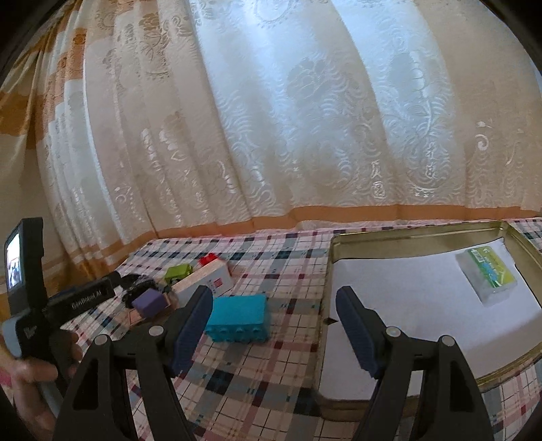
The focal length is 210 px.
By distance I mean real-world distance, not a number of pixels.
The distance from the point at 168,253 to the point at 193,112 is 31.2 cm.
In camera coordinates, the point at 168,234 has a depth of 52.0 cm.
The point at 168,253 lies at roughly 43.8 cm from the camera.
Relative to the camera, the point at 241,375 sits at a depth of 15.8 cm.
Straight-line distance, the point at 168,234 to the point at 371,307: 51.5 cm.
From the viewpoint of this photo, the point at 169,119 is 35.7 cm away.
